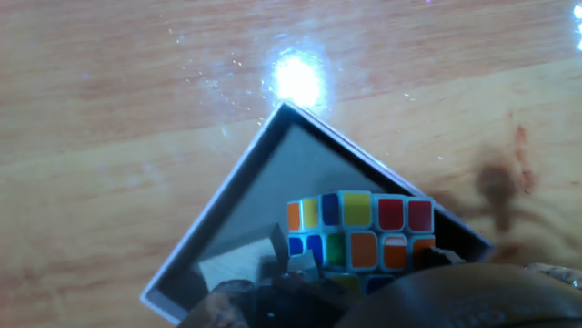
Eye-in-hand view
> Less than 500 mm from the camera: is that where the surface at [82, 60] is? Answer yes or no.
Yes
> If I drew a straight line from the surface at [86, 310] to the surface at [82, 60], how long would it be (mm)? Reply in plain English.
The real-world distance between the surface at [86, 310] and the surface at [82, 60] is approximately 192 mm.
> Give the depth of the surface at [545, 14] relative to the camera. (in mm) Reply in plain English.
The surface at [545, 14] appears at a camera distance of 295 mm.
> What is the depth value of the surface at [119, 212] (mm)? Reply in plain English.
Along the camera's viewing axis, the surface at [119, 212] is 317 mm out.
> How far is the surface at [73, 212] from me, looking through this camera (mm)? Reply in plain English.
The camera is separated from the surface at [73, 212] by 318 mm.
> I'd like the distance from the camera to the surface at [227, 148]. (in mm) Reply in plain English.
From where the picture was taken, the surface at [227, 148] is about 311 mm away.
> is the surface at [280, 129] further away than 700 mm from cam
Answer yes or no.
No
